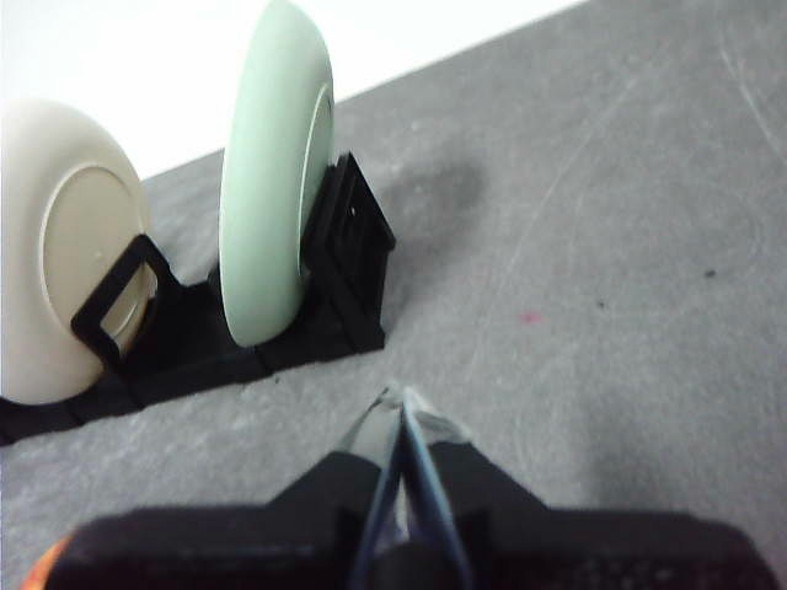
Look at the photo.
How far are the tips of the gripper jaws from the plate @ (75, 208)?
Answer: approximately 0.303 m
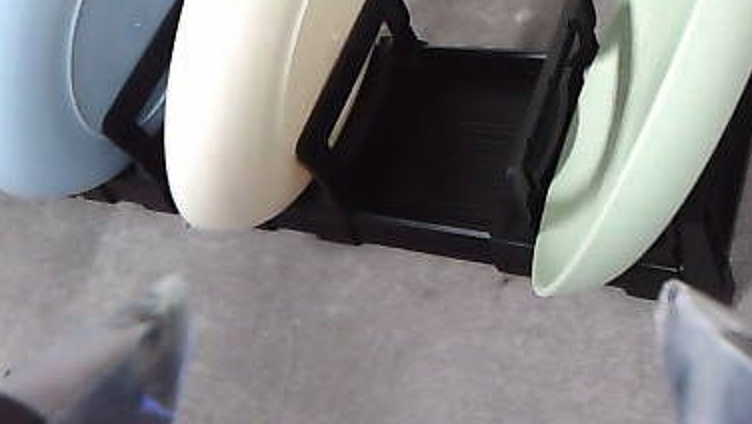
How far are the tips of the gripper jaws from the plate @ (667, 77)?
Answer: approximately 0.132 m
